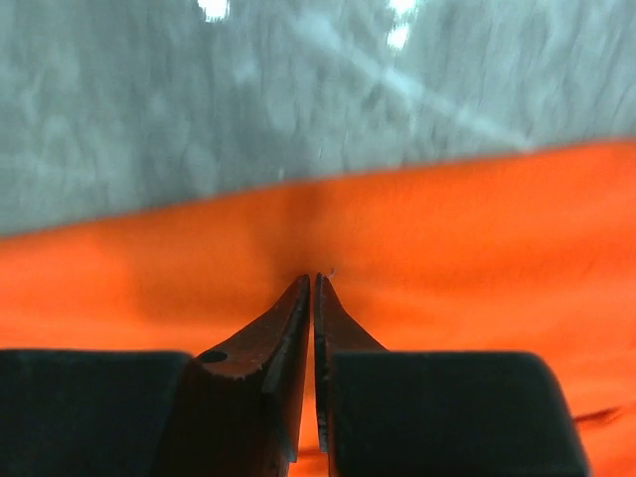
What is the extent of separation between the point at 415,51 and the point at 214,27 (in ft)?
0.20

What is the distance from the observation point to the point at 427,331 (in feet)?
0.54

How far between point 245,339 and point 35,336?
131 mm

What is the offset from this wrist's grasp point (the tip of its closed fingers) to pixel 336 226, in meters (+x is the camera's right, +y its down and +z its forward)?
(0.009, -0.022, -0.005)

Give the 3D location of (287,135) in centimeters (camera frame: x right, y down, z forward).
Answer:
(-1.3, -3.4, 13.0)

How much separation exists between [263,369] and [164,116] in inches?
3.77

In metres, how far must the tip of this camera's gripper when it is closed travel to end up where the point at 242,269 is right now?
0.03

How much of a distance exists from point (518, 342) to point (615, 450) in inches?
4.08

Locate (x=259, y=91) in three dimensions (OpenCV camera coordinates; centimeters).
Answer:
(-2.1, -4.6, 12.4)

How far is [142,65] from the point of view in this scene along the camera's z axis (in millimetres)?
119

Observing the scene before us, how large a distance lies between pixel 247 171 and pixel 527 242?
10.6 cm

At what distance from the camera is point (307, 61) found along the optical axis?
0.393 feet

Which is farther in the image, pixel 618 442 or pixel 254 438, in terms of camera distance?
pixel 618 442

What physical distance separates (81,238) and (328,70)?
10.9cm

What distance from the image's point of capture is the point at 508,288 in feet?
0.51

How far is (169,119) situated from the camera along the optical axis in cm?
12.7

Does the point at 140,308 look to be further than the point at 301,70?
Yes

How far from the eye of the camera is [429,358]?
34 mm

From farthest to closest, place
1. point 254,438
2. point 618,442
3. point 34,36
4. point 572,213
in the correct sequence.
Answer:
1. point 618,442
2. point 572,213
3. point 34,36
4. point 254,438

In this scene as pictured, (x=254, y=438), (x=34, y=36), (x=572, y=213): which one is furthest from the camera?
(x=572, y=213)

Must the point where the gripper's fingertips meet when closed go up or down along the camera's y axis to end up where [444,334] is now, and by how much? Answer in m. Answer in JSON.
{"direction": "down", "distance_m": 0.024}

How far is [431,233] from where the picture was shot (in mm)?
145

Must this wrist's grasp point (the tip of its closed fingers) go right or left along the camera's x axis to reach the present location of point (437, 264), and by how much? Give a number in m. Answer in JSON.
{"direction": "right", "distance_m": 0.048}

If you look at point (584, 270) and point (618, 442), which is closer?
point (584, 270)

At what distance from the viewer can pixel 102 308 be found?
15.8cm

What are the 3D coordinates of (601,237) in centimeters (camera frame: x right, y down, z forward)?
(10.3, 0.0, 14.4)

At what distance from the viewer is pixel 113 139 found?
0.13 m
